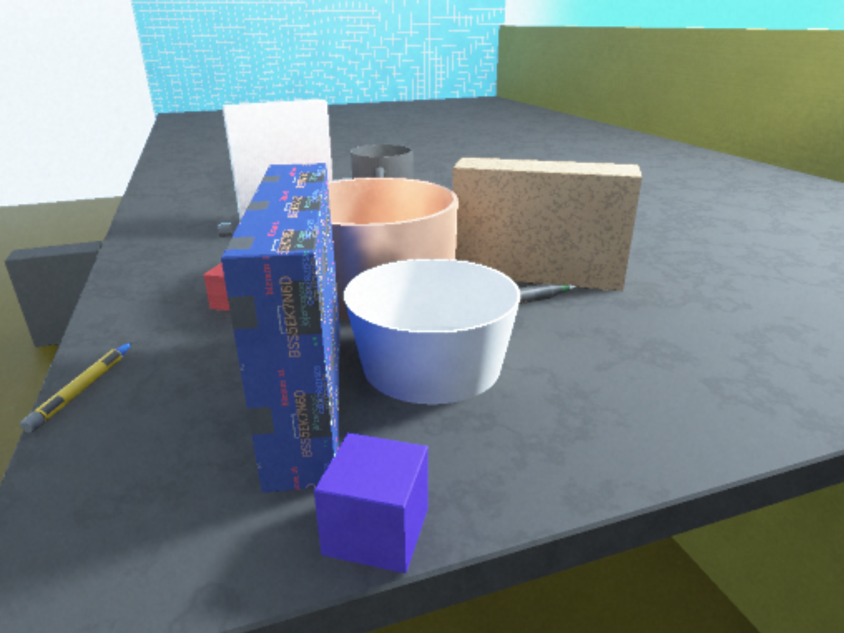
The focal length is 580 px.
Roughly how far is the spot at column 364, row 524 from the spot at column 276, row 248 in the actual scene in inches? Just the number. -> 5.4
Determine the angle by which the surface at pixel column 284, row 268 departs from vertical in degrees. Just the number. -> 0
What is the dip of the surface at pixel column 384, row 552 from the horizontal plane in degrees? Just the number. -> 90
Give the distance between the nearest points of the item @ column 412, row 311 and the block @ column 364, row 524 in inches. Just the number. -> 3.4
